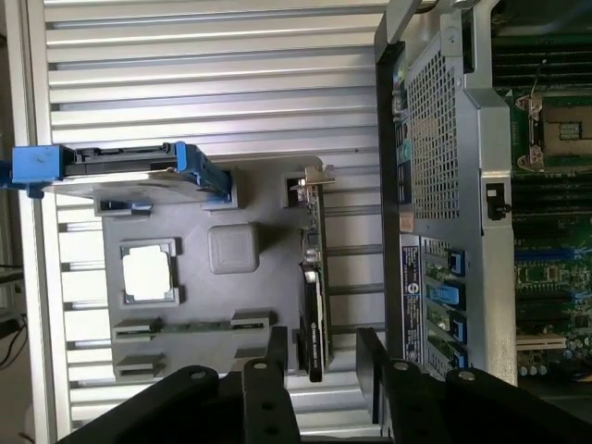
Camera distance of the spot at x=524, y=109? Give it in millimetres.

338 mm

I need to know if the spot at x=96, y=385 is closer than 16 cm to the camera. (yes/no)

no

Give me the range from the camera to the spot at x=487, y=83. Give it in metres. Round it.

0.20 m

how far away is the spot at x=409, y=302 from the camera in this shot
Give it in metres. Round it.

0.35 m

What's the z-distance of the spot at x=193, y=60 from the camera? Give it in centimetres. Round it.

36 cm

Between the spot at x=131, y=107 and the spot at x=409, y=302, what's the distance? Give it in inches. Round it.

13 in

